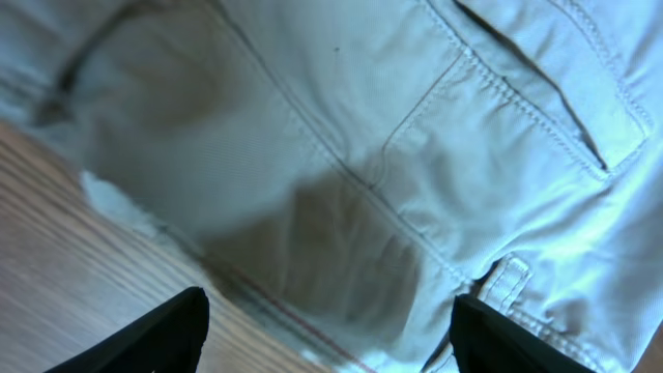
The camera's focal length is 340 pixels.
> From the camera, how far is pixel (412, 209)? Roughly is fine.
0.24 meters.
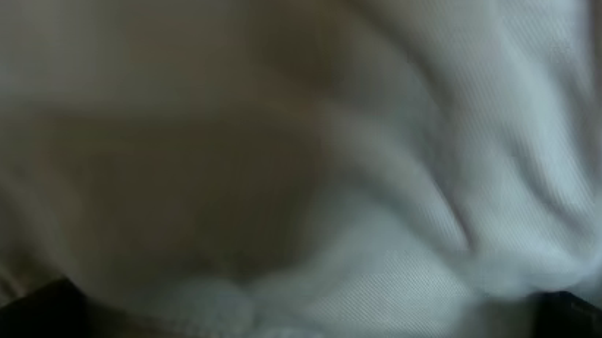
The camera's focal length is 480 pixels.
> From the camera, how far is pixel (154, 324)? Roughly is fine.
0.10 meters.
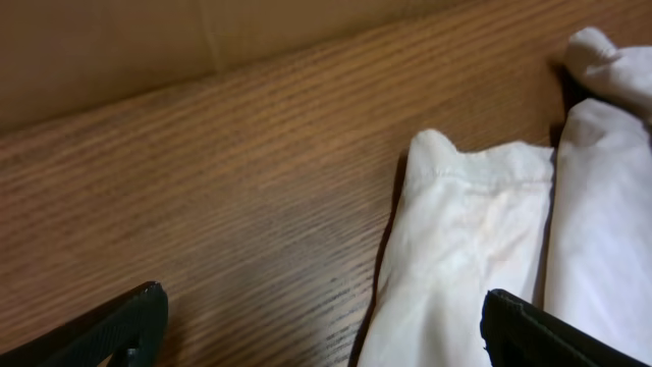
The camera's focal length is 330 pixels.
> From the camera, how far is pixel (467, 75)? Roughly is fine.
0.22 meters.
